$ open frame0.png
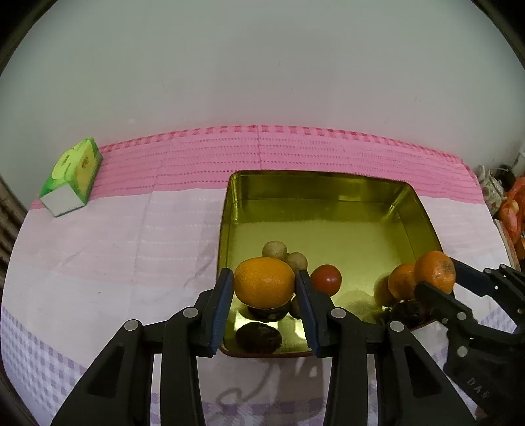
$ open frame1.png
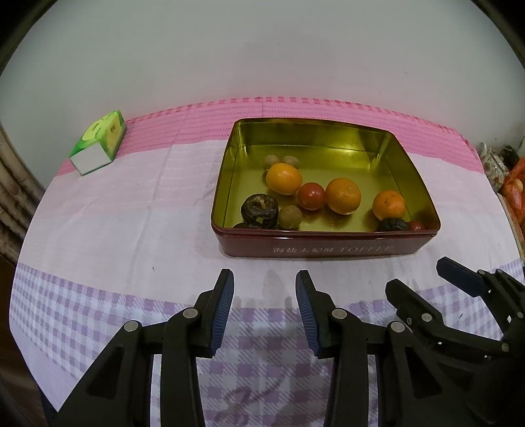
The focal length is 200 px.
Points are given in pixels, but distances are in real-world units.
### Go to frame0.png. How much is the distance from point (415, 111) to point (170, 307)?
I get 55 centimeters.

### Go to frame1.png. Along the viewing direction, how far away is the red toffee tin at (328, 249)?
The depth is 18 centimeters.

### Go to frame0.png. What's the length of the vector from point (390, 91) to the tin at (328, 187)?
~27 centimeters

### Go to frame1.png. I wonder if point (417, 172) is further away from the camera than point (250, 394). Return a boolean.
True

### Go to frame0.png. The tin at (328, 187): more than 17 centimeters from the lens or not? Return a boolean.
True

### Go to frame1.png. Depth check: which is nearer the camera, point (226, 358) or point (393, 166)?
Point (226, 358), I think.

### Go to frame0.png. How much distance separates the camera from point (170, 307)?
17 centimeters or so.

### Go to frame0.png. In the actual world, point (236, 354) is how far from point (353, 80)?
Best guess: 42 centimeters.

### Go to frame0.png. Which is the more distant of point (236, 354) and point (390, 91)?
point (390, 91)

